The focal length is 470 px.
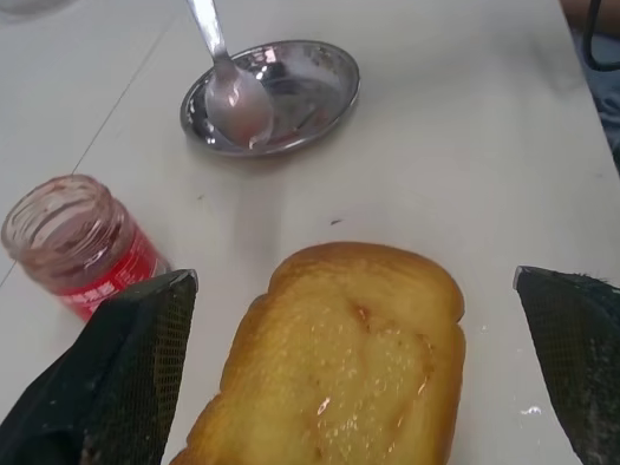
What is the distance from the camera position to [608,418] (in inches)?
2.71

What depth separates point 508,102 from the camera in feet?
1.051

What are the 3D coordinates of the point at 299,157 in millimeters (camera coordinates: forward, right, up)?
(329, -7, 53)

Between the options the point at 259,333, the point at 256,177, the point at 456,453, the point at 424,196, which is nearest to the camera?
the point at 456,453

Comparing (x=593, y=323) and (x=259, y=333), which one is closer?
(x=593, y=323)

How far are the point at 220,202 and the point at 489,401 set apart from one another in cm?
20.5

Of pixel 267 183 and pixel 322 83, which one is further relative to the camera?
pixel 322 83

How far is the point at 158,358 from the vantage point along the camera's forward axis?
0.252 ft

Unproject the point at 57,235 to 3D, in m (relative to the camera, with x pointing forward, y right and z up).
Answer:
(0.214, -0.116, -0.001)

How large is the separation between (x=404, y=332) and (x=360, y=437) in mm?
50

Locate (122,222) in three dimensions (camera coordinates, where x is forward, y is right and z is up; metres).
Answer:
(0.227, -0.091, 0.005)

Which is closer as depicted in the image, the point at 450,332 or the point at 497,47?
the point at 450,332

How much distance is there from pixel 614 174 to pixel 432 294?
0.141m

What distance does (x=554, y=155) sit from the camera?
0.282 meters

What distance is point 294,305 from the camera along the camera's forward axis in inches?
9.00

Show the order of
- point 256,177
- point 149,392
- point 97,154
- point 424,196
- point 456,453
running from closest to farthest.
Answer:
point 149,392
point 456,453
point 424,196
point 256,177
point 97,154

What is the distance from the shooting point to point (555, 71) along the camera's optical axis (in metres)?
0.331

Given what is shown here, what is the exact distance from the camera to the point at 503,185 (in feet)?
0.901

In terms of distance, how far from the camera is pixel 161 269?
0.257 metres

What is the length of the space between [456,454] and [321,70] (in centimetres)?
28.6

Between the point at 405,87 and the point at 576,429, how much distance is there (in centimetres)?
31.2

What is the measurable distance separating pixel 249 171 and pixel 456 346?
0.623 feet

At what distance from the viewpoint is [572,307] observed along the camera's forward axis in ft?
0.259
